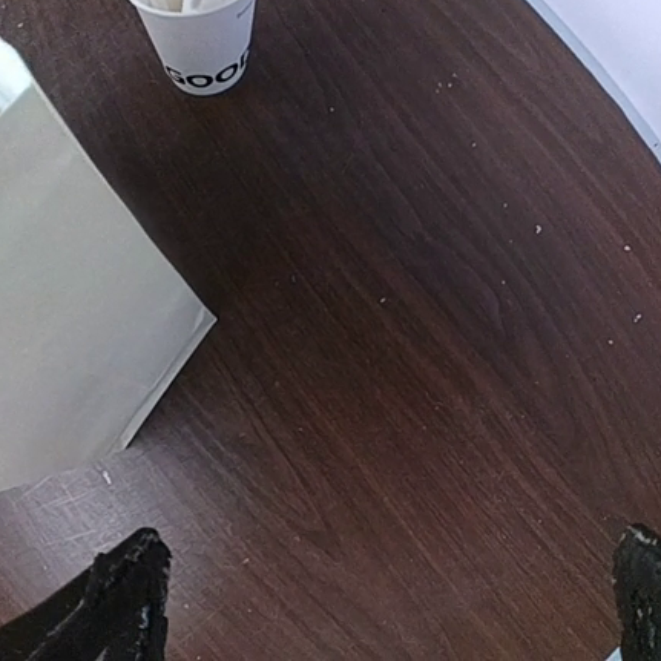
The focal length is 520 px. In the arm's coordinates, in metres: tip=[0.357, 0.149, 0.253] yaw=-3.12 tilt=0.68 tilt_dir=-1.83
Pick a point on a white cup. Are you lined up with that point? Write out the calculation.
White cup: pixel (201, 46)
Spot straight below the gripper: (312, 460)
Gap right in the image: about -0.083 m
Gap up in the image: about 0.251 m
Image right, in the arm's axes = (cos(yaw), sin(yaw)) = (cos(-3.12), sin(-3.12)) = (-1.000, -0.022)
Image up, in the arm's axes = (-sin(yaw), cos(yaw)) = (0.022, -1.000)
Move = gap right * image right + gap up * image up = -0.083 * (-1.000, -0.022) + 0.251 * (0.022, -1.000) = (0.089, -0.249) m
Goal = tip + move = (0.357, 0.149) + (0.089, -0.249) = (0.446, -0.100) m
Length of the move = sqrt(0.089^2 + (-0.249)^2) = 0.264 m
Lined up (within 0.02 m)? 0.264 >= 0.02, so no
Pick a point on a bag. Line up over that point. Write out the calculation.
Bag: pixel (42, 324)
Spot straight below the gripper: (312, 460)
Gap right in the image: about -0.088 m
Gap up in the image: about 0.051 m
Image right, in the arm's axes = (cos(yaw), sin(yaw)) = (cos(-3.12), sin(-3.12)) = (-1.000, -0.022)
Image up, in the arm's axes = (-sin(yaw), cos(yaw)) = (0.022, -1.000)
Move = gap right * image right + gap up * image up = -0.088 * (-1.000, -0.022) + 0.051 * (0.022, -1.000) = (0.089, -0.049) m
Goal = tip + move = (0.357, 0.149) + (0.089, -0.049) = (0.446, 0.100) m
Length of the move = sqrt(0.089^2 + (-0.049)^2) = 0.102 m
Lined up before the move (within 0.02 m)? 0.102 >= 0.02, so no
